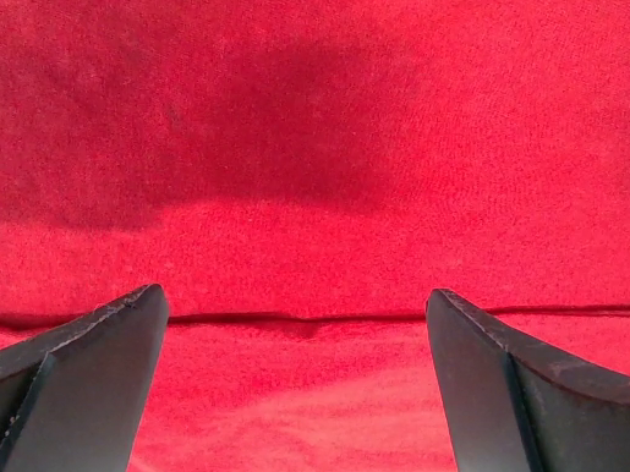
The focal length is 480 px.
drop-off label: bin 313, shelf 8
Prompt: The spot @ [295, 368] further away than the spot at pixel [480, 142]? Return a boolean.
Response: true

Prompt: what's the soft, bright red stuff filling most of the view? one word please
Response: fabric

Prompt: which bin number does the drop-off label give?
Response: bin 313

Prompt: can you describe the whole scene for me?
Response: a bright red cloth fills the view, with a dark fold or seam running across its lower part and a shadow over the upper left and middle. two dark grey gripper fingers come in from the bottom left and bottom right corners. nothing is being held between them.

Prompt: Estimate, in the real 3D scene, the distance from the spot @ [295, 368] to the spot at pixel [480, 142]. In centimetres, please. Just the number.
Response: 12.5

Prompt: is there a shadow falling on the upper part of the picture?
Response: yes, there's a dark shadow across the upper left and middle.

